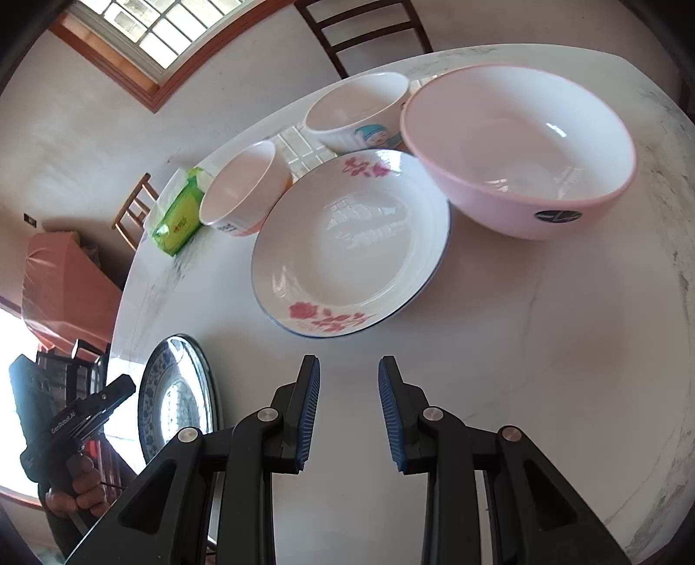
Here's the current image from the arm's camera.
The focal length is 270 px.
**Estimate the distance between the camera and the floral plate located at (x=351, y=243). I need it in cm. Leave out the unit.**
22.3

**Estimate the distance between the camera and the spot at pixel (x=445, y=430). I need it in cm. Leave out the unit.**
6.9

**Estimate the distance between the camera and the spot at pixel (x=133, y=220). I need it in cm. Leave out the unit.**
107.1

